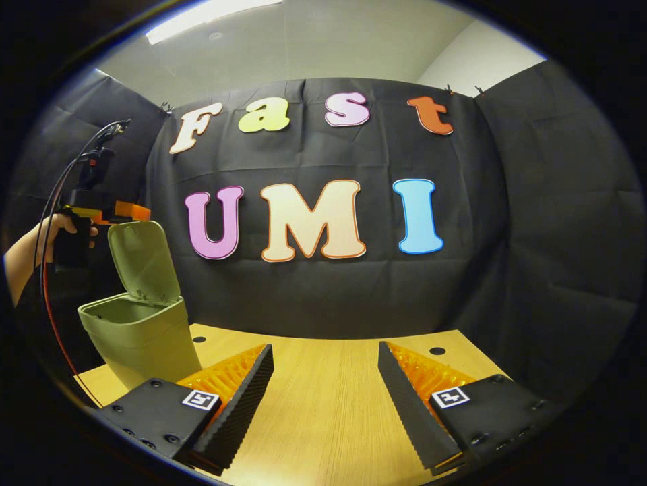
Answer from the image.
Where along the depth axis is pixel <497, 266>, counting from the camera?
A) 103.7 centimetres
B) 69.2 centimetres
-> B
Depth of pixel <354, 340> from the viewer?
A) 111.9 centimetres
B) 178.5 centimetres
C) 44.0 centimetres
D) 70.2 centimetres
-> D
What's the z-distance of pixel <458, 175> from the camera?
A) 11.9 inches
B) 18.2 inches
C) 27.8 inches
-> C
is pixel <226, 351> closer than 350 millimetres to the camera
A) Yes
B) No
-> B
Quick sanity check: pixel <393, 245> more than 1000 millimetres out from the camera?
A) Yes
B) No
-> B
